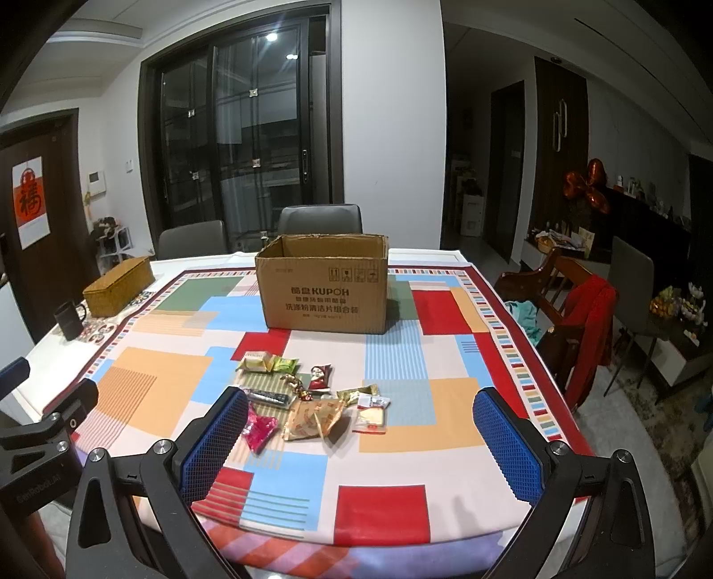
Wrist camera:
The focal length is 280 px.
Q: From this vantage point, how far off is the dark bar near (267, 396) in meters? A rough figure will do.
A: 0.36
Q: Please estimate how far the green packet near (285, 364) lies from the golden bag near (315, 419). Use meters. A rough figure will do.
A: 0.14
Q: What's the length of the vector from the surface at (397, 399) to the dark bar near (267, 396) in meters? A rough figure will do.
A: 0.19
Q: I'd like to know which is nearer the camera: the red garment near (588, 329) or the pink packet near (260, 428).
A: pink packet
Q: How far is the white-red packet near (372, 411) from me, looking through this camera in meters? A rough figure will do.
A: 0.35
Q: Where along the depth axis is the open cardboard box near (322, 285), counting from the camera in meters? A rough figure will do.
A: 0.46
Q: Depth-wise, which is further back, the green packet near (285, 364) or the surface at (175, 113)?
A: surface at (175, 113)
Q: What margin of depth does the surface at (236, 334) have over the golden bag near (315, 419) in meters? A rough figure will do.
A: 0.20
